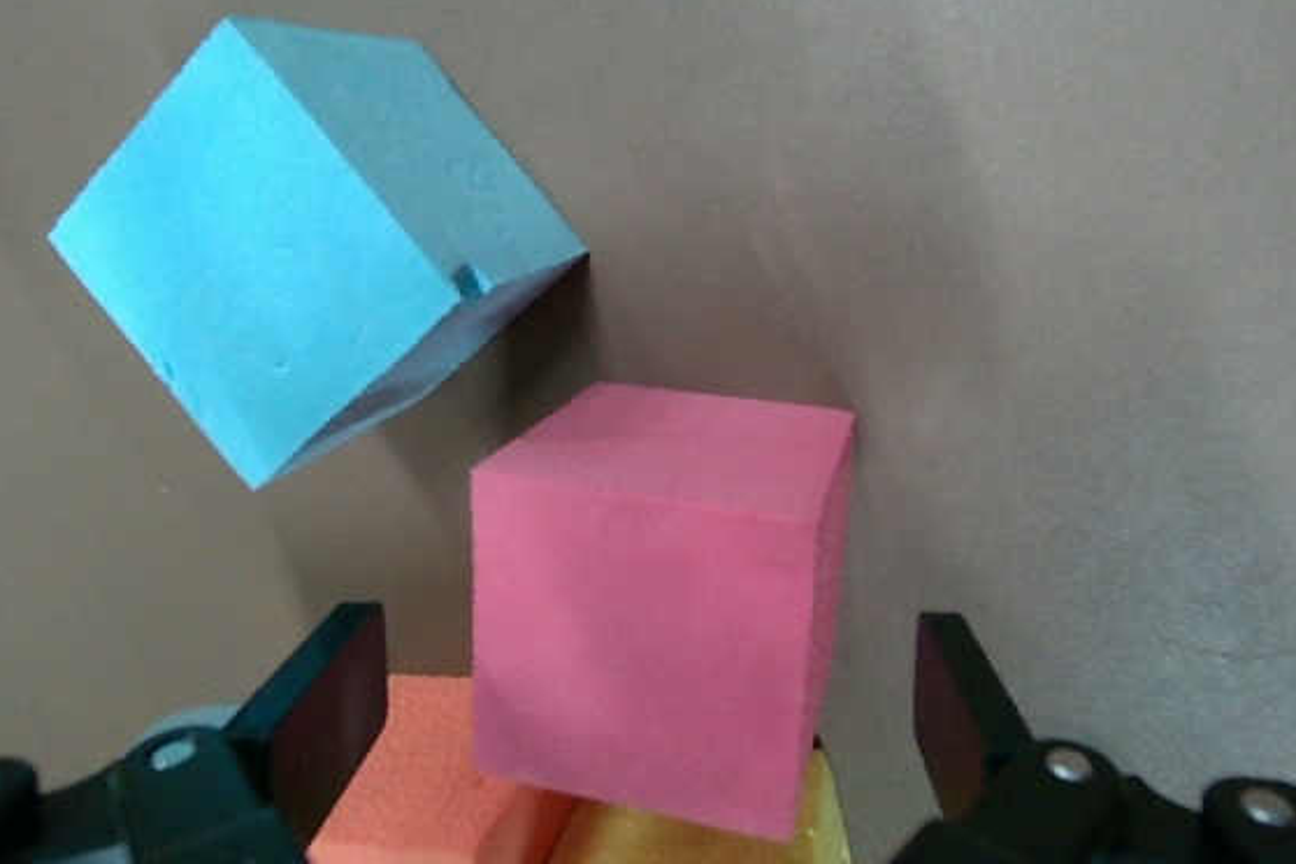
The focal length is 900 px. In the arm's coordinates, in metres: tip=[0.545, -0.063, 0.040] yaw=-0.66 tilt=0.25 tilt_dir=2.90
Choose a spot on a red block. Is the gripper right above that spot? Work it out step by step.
Red block: at (658, 600)
Where the gripper would land: (652, 656)
Gap right in the image ≈ 0.005 m
Gap up in the image ≈ 0.018 m
Image right, in the arm's axes = (cos(yaw), sin(yaw)) = (cos(-0.66), sin(-0.66)) = (0.790, -0.613)
Image up, in the arm's axes = (-sin(yaw), cos(yaw)) = (0.613, 0.790)
Move = gap right * image right + gap up * image up = 0.005 * (0.790, -0.613) + 0.018 * (0.613, 0.790) = (0.015, 0.011) m
Goal = tip + move = (0.545, -0.063) + (0.015, 0.011) = (0.560, -0.052) m
Distance to move = sqrt(0.015^2 + 0.011^2) = 0.019 m
Lined up (within 0.02 m)? 0.019 < 0.02, so yes
